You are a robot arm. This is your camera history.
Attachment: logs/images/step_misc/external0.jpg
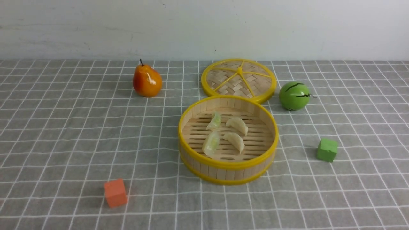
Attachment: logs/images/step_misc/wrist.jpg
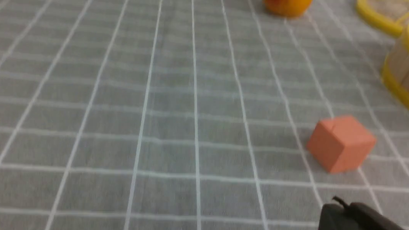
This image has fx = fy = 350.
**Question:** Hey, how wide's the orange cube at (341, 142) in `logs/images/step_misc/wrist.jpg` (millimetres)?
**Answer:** 53

